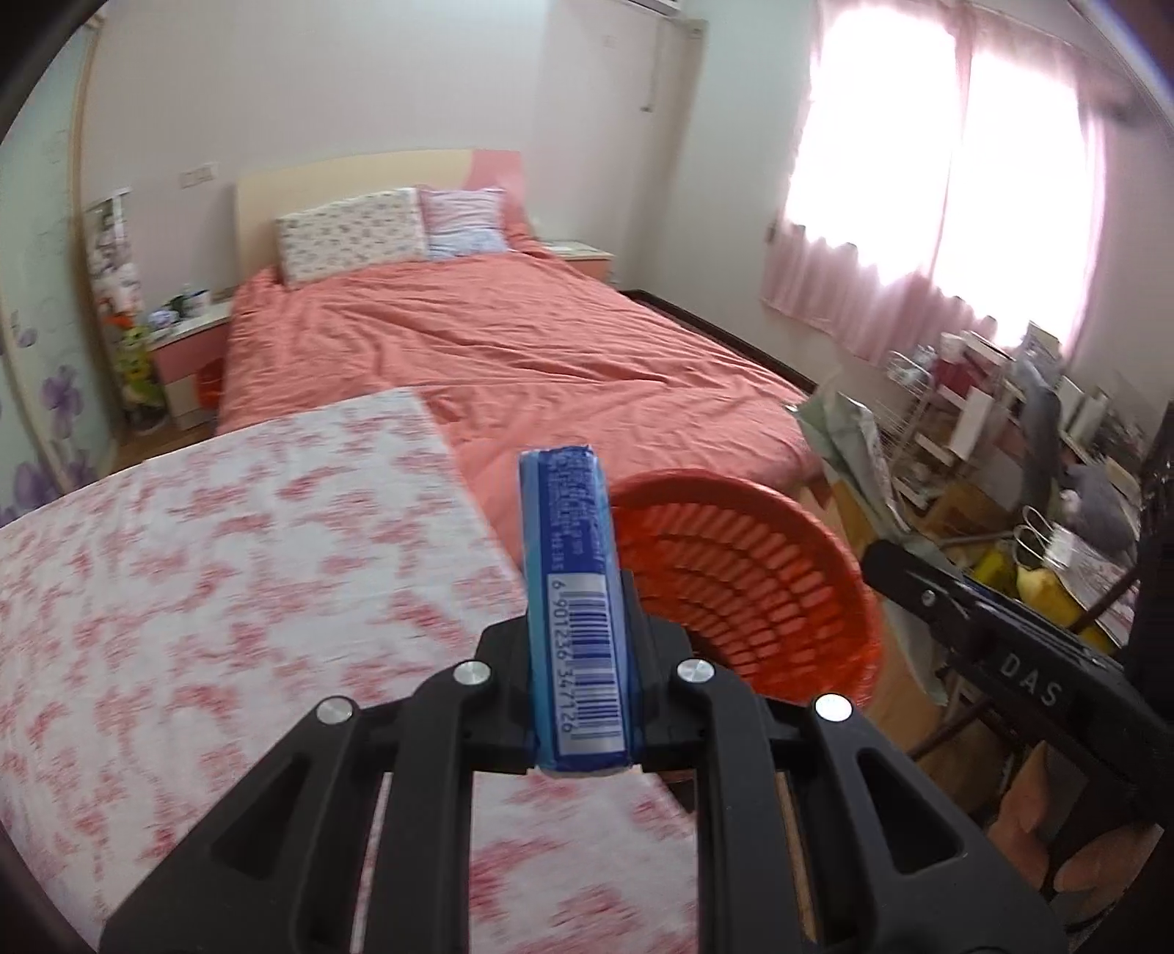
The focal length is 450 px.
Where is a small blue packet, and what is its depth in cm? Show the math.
Location: (572, 568)
Edge pixels: (528, 613), (623, 608)
Size in the image = √((623 - 528)² + (613 - 608)²) = 95 px
True size ≈ 1.8 cm
Depth = focal length · true size / size in the image = 450 · 1.8 / 95 = 8.5 cm
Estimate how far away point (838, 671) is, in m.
0.296
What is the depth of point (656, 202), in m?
2.689
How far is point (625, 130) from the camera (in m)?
2.227
